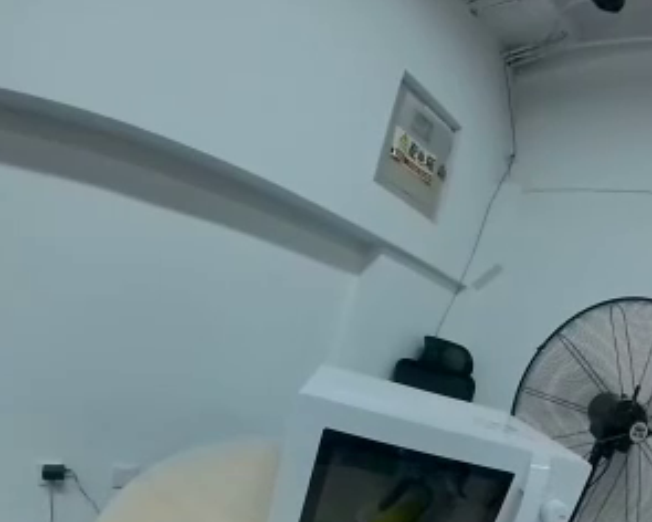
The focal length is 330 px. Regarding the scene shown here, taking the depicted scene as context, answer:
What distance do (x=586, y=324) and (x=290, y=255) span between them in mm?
1075

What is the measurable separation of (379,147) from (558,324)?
1161 millimetres

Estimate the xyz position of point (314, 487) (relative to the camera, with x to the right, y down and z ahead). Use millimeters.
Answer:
(-16, 286, 358)

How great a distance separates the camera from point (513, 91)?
205.7 centimetres

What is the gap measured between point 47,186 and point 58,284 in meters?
0.293

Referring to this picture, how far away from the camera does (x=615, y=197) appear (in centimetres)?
142.1

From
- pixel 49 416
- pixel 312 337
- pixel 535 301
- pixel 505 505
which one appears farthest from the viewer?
pixel 535 301

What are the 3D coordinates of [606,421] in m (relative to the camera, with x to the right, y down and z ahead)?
(0.889, 0.432, 0.767)

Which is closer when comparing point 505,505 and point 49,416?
point 505,505

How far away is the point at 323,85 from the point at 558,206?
1.318 meters

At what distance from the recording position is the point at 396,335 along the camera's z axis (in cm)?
155.2

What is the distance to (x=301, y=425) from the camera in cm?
37.4

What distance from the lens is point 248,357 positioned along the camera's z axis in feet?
4.026

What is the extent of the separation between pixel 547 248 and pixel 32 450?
237.0cm

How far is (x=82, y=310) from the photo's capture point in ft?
3.006

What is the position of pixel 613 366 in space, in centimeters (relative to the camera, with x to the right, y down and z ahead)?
(91.2, 26.4, 82.2)

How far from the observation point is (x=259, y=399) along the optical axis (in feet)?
4.086

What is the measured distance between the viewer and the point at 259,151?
3.598ft

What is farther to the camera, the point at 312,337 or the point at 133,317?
the point at 312,337

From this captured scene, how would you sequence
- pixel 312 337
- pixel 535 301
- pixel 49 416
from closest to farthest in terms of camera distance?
pixel 49 416, pixel 312 337, pixel 535 301

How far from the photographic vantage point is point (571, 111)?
173.2 centimetres

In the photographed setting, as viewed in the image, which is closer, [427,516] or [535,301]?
[427,516]

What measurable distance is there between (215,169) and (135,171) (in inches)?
9.93
